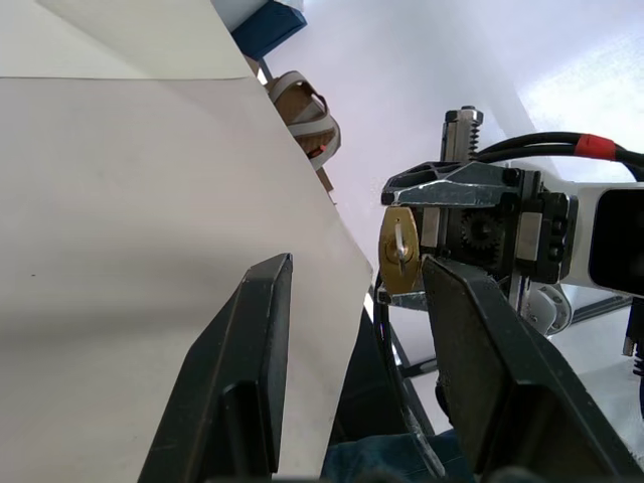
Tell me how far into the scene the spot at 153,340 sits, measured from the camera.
0.253 m
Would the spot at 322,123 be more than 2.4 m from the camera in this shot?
no
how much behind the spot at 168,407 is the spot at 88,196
0.200 m
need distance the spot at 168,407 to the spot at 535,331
0.061 m
